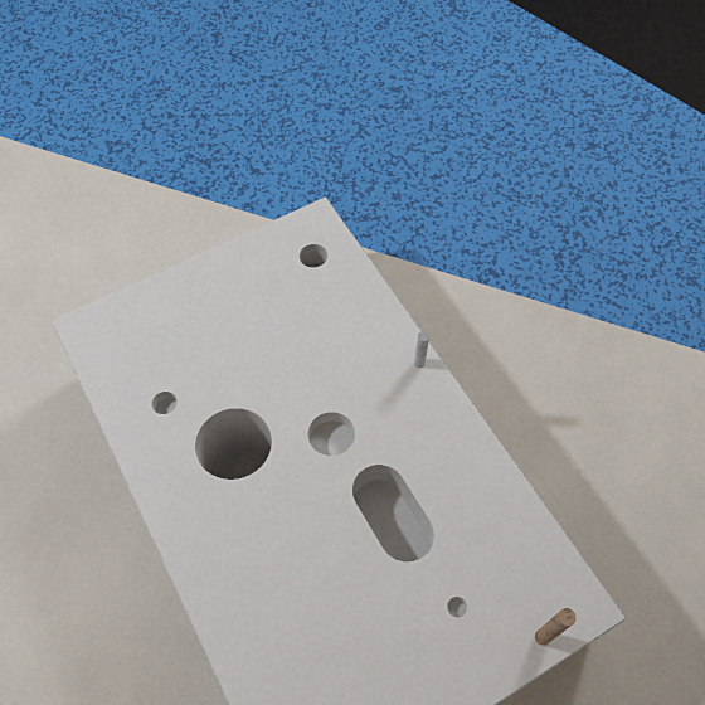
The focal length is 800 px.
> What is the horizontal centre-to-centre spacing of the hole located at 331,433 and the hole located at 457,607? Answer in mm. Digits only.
76
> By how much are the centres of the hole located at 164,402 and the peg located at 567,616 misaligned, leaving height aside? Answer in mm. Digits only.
160
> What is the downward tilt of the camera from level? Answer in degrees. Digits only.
61
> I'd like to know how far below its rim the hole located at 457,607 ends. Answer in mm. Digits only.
4
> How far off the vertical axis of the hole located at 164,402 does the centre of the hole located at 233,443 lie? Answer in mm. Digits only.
32
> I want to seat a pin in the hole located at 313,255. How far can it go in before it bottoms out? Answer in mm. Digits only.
14
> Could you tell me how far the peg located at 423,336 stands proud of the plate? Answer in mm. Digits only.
22
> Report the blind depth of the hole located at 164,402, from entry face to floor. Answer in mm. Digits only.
6
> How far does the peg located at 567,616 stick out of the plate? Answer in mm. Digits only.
36
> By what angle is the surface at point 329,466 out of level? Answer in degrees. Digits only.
0
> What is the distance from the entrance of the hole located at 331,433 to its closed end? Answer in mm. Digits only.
9
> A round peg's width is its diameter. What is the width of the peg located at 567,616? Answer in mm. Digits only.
5
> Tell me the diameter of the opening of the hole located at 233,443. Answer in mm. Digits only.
28
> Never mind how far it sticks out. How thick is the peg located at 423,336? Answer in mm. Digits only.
4
